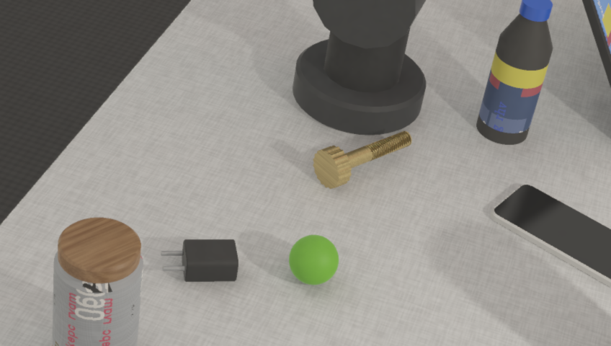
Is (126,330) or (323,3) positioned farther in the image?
(323,3)

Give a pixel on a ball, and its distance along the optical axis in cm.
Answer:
(313, 259), 107.9 cm

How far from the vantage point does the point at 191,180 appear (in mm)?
1197

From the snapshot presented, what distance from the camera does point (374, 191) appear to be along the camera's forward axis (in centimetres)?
122.2

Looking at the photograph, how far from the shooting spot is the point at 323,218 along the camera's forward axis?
117.9cm

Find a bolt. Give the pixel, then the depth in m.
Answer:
(341, 164), 1.194 m

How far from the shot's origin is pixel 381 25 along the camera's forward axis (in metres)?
1.219

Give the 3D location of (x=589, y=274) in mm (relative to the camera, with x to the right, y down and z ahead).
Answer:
(257, 92, 1164)

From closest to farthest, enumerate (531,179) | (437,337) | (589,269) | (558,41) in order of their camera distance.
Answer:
(437,337)
(589,269)
(531,179)
(558,41)

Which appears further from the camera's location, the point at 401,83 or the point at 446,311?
the point at 401,83

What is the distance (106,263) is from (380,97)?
44.4cm

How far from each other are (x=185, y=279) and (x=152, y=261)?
0.128ft

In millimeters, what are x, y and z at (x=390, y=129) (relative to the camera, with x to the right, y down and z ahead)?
(85, -44, 1292)

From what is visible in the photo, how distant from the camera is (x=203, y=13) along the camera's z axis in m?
1.436

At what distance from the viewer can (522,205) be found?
1.221m

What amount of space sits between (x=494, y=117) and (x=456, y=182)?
93 mm

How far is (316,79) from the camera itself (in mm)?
1297

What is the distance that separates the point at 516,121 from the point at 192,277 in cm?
40.0

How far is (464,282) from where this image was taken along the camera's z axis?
44.72 inches
